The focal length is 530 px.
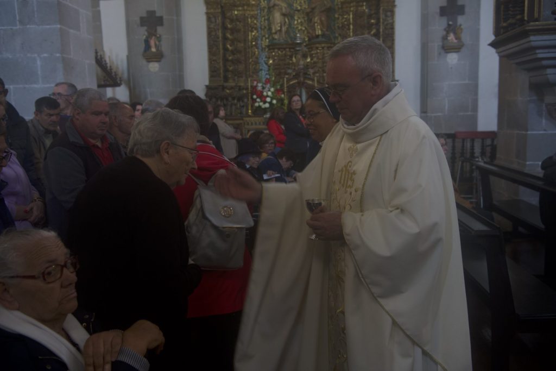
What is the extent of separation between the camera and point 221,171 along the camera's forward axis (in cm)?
246

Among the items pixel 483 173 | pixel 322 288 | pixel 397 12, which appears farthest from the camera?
pixel 397 12

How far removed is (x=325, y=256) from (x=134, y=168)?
98 cm

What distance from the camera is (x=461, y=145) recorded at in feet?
34.9

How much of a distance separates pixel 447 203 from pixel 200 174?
3.63ft

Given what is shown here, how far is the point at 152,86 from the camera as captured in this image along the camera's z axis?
38.4 ft

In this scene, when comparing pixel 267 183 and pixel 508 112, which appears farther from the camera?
pixel 508 112

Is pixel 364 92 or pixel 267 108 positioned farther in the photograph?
pixel 267 108

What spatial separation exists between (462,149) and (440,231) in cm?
884

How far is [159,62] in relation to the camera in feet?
38.4

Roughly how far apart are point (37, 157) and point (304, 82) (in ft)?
27.7

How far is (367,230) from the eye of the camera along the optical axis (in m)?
2.03

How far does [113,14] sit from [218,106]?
5.70 metres

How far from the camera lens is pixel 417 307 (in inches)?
79.6

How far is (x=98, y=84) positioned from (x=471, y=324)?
894 centimetres

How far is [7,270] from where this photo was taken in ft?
5.36

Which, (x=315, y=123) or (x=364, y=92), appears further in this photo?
(x=315, y=123)

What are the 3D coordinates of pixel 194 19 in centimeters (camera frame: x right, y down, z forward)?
(-191, -379, 1212)

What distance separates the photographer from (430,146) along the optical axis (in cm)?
208

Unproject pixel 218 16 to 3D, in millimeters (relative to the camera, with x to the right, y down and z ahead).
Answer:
(-1339, -3815, 11977)

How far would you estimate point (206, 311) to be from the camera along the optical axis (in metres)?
2.54

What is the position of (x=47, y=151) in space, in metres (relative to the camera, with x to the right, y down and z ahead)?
(-1.44, -0.21, 3.31)

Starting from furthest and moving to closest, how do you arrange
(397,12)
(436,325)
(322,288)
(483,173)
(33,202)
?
1. (397,12)
2. (483,173)
3. (33,202)
4. (322,288)
5. (436,325)
